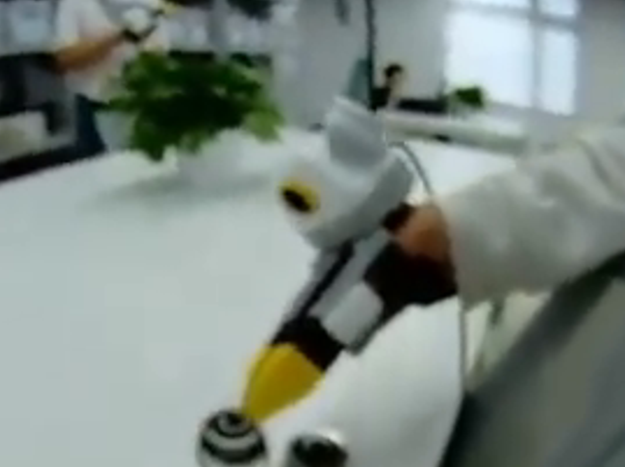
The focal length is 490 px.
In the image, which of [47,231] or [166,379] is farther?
[47,231]

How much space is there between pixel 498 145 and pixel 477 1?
241.6 cm

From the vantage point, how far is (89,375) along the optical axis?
37.5cm

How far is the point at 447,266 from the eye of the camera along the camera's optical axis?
0.31 meters

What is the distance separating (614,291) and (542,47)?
5.19 metres

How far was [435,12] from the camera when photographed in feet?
16.18

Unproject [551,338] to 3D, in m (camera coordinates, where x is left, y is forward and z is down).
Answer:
(-0.185, 0.340, 0.069)

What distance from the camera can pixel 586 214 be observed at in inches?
11.99

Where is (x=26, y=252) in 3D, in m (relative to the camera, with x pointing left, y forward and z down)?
(0.421, 0.649, 0.016)

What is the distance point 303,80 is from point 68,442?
545.0cm

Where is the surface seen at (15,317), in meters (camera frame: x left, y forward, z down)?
(0.322, 0.463, 0.084)

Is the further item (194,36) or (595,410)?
(194,36)

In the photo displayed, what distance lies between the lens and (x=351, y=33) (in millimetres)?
5058

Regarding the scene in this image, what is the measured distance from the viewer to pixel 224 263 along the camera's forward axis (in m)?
0.63

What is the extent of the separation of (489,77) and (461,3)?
0.86 meters

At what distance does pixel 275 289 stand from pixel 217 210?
34.0 centimetres

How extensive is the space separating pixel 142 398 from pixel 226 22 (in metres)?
3.79

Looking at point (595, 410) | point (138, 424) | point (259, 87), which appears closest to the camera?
point (595, 410)

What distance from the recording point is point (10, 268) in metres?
0.59

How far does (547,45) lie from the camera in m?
4.49

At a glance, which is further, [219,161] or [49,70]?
[49,70]

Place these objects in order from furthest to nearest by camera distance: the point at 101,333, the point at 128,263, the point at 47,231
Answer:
the point at 47,231
the point at 128,263
the point at 101,333

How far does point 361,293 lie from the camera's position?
0.27 metres
